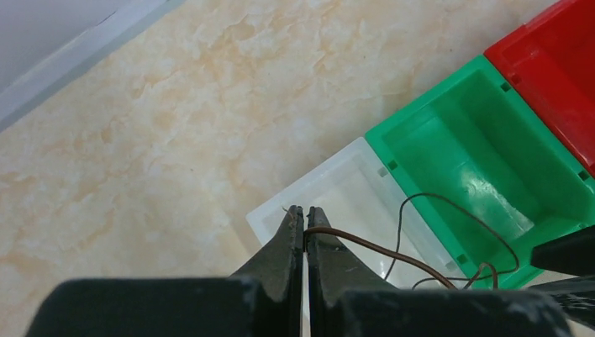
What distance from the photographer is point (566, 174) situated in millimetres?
274

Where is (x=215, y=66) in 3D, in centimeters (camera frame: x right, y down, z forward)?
(-9.5, -11.8, 42.2)

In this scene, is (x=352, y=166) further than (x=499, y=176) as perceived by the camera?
No

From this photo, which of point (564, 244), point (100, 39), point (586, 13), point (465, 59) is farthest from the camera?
point (100, 39)

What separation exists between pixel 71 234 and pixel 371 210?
34.0 centimetres

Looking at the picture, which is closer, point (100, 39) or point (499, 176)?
point (499, 176)

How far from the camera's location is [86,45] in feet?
1.484

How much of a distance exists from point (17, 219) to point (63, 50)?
0.211 m

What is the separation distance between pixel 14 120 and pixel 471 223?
1.788ft

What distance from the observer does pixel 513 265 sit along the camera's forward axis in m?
0.307

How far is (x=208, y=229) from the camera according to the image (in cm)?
39.3

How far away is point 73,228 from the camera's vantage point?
420mm

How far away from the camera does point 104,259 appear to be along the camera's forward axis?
0.408 m

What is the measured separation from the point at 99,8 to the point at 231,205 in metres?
0.286

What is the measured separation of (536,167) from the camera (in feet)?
1.000

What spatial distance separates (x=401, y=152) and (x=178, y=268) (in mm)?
265

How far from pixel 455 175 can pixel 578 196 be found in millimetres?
103

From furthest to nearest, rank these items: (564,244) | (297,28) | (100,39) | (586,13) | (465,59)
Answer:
(100,39), (297,28), (465,59), (586,13), (564,244)

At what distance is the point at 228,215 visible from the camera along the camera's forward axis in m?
0.392

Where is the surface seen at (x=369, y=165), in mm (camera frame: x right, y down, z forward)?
(59, -3, 297)

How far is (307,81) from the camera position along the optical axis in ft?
1.313

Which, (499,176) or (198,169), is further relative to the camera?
(198,169)

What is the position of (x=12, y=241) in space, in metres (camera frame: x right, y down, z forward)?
(-0.335, 0.086, 0.431)
